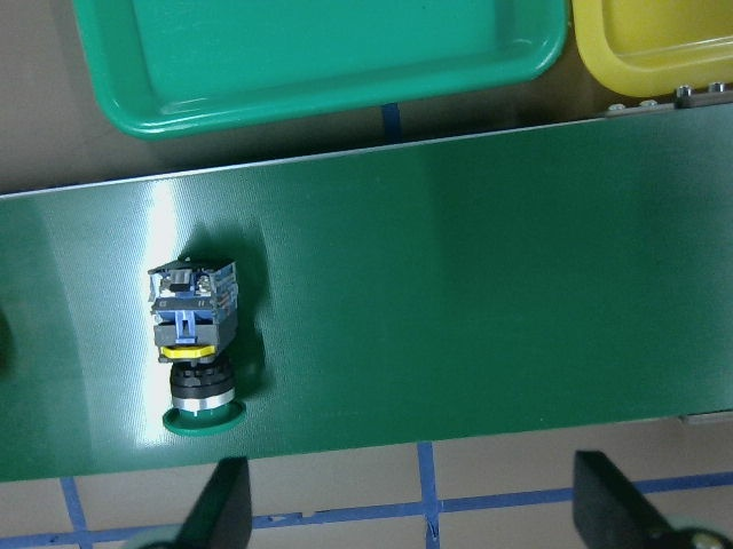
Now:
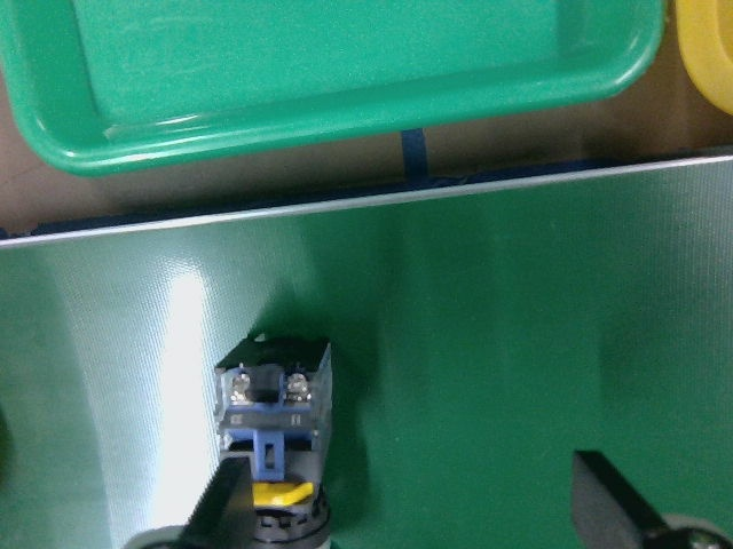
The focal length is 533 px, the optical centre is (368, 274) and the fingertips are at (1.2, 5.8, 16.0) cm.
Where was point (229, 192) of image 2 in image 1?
[250, 152]
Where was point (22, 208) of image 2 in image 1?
[91, 166]
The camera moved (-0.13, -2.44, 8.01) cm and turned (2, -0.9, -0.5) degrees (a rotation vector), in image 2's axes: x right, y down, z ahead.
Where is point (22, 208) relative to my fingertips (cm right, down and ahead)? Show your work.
In image 1: (91, 166)
Lens distortion: small
With the camera's turn undone = (91, 166) rotated by (-2, 0.9, 0.5) degrees = (104, 184)
Parallax in x = 104 - 22 = 82 px
Pixels from centre = 104 - 368 = -264 px
Depth = (focal length * move right - pixels from centre * move ahead) / parallax = (533 * (-0.13) - (-264) * 8.01) / 82 = (-69.29 - (-2114.64)) / 82 = 2045.35 / 82 = 24.9 cm
Right of the camera = (x - centre x) * depth / focal length = (22 - 368) * 24.9 / 533 = -16.2 cm
Down from the camera = (y - centre y) * depth / focal length = (208 - 274) * 24.9 / 533 = -3.1 cm
From the fingertips = (right, down, depth) - fingertips = (-16.2, -3.1, 24.9) - (1.2, 5.8, 16.0) = (-17.4, -8.9, 8.9) cm
Would closing now pinch that exact spot? no
